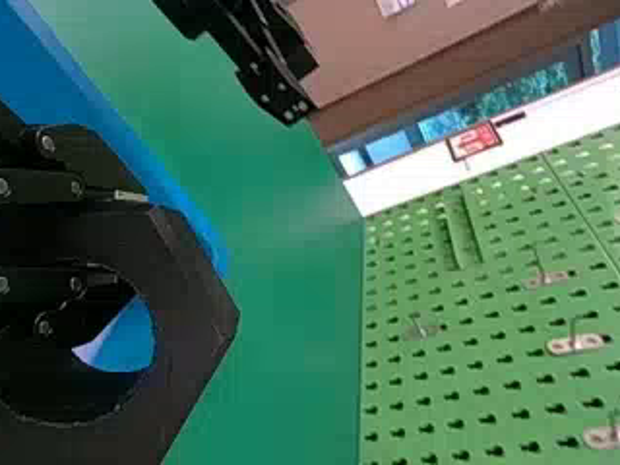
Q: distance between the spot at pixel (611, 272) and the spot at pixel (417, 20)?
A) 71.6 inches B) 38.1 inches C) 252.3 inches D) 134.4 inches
A
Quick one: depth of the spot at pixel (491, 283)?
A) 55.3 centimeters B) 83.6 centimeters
B
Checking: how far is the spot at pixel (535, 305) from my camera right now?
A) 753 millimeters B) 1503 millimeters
A
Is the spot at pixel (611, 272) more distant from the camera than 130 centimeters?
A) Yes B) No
B
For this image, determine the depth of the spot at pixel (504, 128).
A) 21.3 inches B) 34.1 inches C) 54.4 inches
C
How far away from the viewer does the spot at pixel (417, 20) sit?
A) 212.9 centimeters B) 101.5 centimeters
A
